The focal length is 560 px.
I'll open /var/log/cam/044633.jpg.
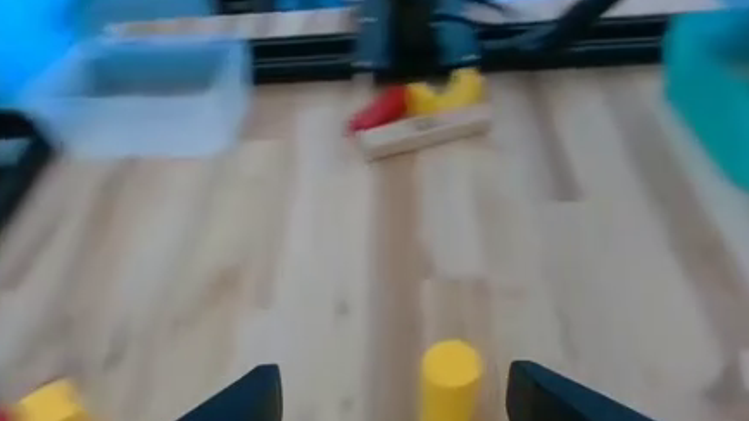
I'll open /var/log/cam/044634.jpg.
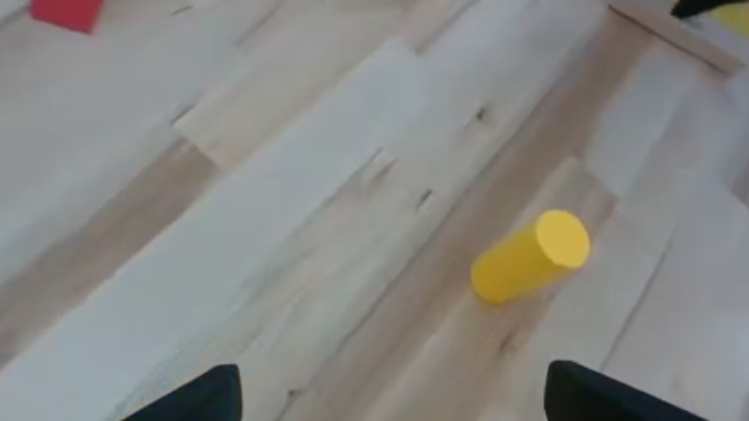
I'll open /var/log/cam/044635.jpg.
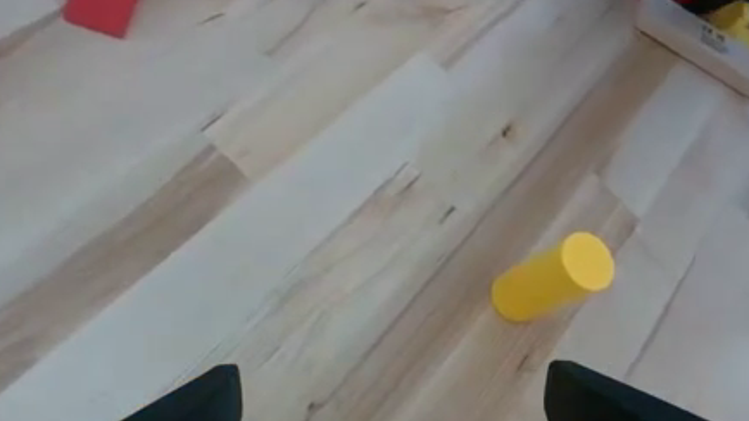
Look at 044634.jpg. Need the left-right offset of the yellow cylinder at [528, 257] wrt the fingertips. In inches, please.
Right 3.0 inches.
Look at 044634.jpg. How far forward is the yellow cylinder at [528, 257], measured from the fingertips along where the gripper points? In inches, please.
6.1 inches.
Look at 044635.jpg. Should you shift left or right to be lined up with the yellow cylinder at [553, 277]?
Right.
